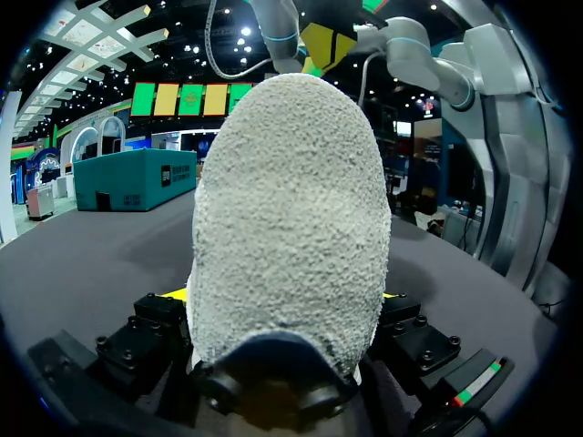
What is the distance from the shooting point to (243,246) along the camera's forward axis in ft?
0.170

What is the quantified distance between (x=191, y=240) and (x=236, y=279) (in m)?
0.222

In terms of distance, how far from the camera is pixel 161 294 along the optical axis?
0.130 m

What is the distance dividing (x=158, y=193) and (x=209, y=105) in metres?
5.268

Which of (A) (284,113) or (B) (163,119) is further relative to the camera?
(B) (163,119)

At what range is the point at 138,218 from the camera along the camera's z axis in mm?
310

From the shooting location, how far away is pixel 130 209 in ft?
1.125

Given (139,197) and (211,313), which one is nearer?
(211,313)

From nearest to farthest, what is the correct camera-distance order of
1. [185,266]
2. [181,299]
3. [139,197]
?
1. [181,299]
2. [185,266]
3. [139,197]

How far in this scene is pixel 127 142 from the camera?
3.747 meters

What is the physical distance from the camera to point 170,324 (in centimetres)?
6.0

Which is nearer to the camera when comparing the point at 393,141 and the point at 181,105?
the point at 393,141

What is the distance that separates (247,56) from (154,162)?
19.056 feet

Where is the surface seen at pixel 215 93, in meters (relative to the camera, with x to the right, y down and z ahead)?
(-1.893, -3.420, 4.302)

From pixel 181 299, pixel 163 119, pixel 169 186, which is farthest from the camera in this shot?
pixel 163 119

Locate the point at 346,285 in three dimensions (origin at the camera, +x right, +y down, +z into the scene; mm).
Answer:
(18, 20, 52)

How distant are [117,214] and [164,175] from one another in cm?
16.2

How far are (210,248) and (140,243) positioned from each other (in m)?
0.239

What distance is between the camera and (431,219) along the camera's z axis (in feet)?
5.889

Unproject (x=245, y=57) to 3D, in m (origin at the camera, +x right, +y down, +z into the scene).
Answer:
(-1.093, -4.537, 4.028)

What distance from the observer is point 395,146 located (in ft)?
8.028

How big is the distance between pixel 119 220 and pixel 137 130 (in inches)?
222.13

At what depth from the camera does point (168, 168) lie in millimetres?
442
